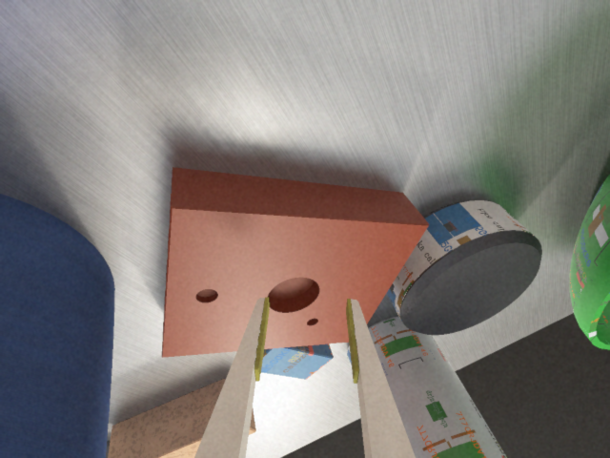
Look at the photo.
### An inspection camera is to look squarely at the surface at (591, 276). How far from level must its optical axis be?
approximately 21°

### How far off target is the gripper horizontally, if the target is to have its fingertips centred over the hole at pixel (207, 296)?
approximately 4.1 centimeters

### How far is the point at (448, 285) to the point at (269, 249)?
approximately 9.9 centimeters

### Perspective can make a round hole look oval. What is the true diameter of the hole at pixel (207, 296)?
approximately 0.9 centimeters

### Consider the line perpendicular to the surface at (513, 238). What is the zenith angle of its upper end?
approximately 44°

